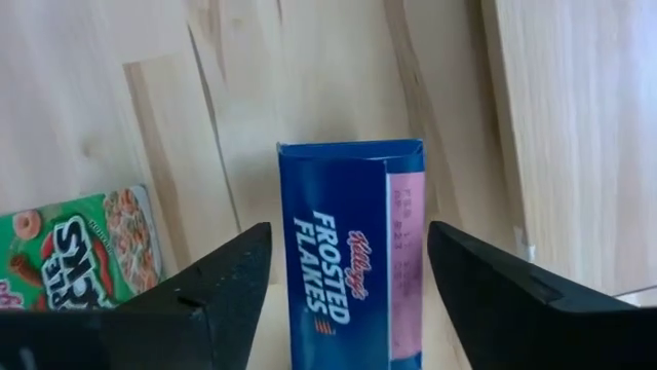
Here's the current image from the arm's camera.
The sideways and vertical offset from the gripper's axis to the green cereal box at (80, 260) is 116 mm to the left and 25 mm down.
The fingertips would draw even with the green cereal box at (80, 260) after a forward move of 25 mm.
